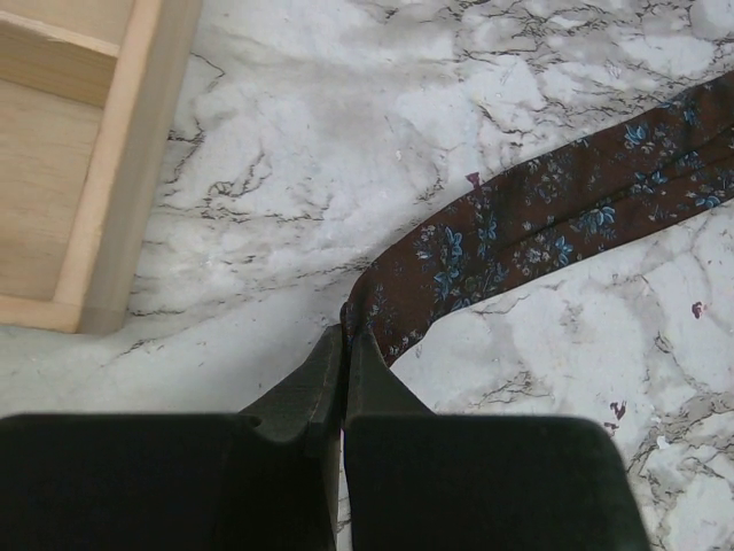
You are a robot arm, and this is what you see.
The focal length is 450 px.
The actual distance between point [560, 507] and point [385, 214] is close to 7 inches.
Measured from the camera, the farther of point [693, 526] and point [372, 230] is point [693, 526].
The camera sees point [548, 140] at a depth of 9 inches.
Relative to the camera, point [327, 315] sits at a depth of 7 inches.
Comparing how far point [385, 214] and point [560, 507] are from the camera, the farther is point [385, 214].
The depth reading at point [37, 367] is 6 inches.
